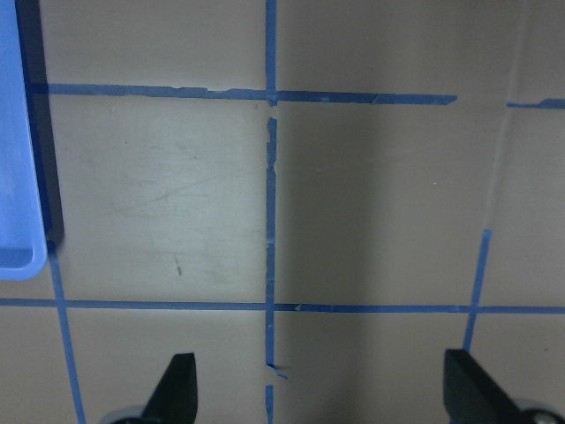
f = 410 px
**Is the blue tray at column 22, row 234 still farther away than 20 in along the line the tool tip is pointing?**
no

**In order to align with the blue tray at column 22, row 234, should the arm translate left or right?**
Aligning the TCP with the blue tray at column 22, row 234 requires a shift to the left.

